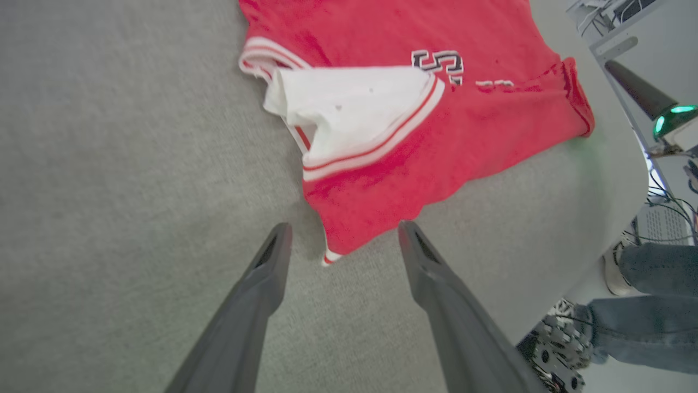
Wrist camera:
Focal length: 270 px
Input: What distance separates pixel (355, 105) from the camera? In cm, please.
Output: 17.8 centimetres
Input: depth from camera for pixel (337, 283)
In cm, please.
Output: 18.3 centimetres
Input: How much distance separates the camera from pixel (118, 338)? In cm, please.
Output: 14.0 centimetres
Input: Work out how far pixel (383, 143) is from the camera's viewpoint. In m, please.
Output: 0.187 metres
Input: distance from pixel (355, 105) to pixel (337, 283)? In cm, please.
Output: 12.0 centimetres
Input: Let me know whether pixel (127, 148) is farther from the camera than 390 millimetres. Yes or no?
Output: no
